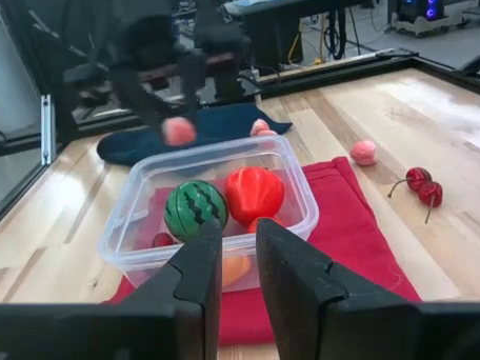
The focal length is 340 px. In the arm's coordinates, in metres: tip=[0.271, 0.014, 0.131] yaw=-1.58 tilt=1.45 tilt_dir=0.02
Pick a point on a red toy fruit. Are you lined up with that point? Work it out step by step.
Red toy fruit: at (253, 187)
Where the gripper would land, going straight down: below the image
Gap right in the image ≈ 0.016 m
Gap up in the image ≈ 0.193 m
Image right, in the arm's axes = (cos(yaw), sin(yaw)) = (cos(-1.58), sin(-1.58)) = (-0.009, -1.000)
Image up, in the arm's axes = (-sin(yaw), cos(yaw)) = (1.000, -0.009)
Move = gap right × image right + gap up × image up = 0.016 × (-0.009, -1.000) + 0.193 × (1.000, -0.009) = (0.193, -0.018) m
Target = tip + move = (0.271, 0.014) + (0.193, -0.018) = (0.464, -0.004) m
Length of the move = √(0.193² + (-0.018)²) = 0.194 m
Lined up (within 0.02 m)? 0.194 ≥ 0.02, so no
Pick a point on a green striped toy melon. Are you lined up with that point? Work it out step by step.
Green striped toy melon: at (195, 203)
Where the gripper would land, going straight down: below the image
Gap right in the image ≈ -0.038 m
Gap up in the image ≈ 0.174 m
Image right, in the arm's axes = (cos(yaw), sin(yaw)) = (cos(-1.58), sin(-1.58)) = (-0.009, -1.000)
Image up, in the arm's axes = (-sin(yaw), cos(yaw)) = (1.000, -0.009)
Move = gap right × image right + gap up × image up = -0.038 × (-0.009, -1.000) + 0.174 × (1.000, -0.009) = (0.174, 0.036) m
Target = tip + move = (0.271, 0.014) + (0.174, 0.036) = (0.445, 0.050) m
Length of the move = √(0.174² + 0.036²) = 0.178 m
Lined up (within 0.02 m)? 0.178 ≥ 0.02, so no
